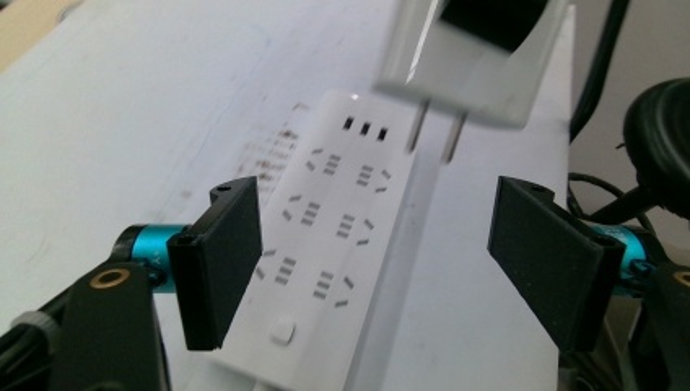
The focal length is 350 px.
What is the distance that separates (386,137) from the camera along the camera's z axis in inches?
10.76

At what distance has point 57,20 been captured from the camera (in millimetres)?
367

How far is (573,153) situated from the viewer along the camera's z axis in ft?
3.825

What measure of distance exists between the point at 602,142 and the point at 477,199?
120.8 cm

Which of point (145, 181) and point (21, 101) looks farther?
point (21, 101)

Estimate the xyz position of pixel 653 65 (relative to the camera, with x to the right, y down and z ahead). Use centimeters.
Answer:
(122.7, -51.6, 139.7)

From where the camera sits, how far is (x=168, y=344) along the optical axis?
0.222m

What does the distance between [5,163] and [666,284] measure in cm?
38.9

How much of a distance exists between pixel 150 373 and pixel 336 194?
203mm

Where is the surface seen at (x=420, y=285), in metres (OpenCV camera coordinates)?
(0.054, 0.064, 0.251)

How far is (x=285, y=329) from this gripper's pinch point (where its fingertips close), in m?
0.127

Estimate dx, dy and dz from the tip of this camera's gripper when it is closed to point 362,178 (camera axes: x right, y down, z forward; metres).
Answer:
(0.002, -0.014, 0.144)

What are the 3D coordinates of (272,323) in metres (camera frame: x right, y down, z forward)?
(-0.042, 0.074, 0.205)

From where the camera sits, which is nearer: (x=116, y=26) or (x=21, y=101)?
(x=21, y=101)

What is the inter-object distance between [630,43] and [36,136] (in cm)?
194.1

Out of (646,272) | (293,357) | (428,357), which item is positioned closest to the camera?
(646,272)

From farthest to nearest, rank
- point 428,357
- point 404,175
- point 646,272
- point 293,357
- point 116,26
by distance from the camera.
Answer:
point 116,26
point 404,175
point 428,357
point 293,357
point 646,272

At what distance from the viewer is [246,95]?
1.055 feet

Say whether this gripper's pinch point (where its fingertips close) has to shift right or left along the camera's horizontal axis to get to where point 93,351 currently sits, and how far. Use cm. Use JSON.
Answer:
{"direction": "left", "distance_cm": 4.6}

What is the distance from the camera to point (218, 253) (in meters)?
0.079

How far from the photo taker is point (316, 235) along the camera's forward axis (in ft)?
0.763

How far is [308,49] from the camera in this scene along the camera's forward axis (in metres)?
0.353

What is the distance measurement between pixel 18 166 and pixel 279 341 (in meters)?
0.252

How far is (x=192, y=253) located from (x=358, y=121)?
22.2cm

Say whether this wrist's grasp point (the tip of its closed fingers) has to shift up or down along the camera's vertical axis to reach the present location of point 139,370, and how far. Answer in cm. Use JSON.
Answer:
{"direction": "down", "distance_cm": 2.2}

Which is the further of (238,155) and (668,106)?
(668,106)

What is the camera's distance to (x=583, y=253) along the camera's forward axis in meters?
0.074
